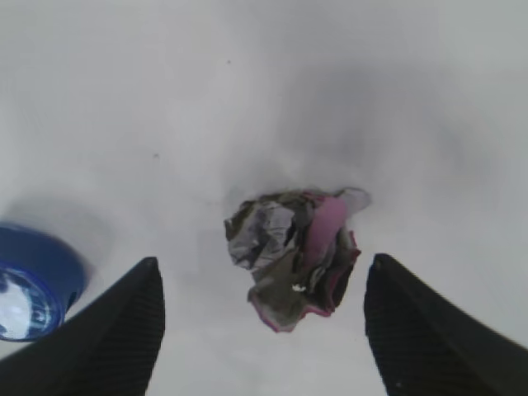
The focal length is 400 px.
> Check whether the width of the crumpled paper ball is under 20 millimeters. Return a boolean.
False
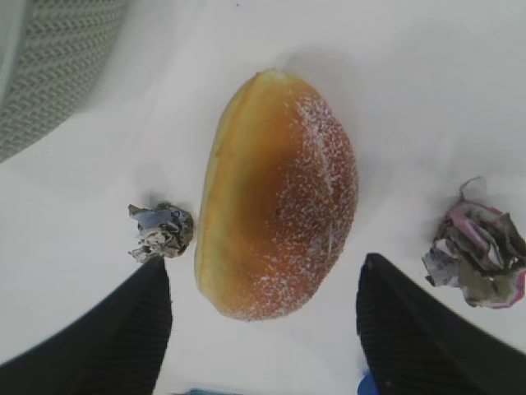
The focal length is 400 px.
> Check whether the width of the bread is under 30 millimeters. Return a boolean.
False
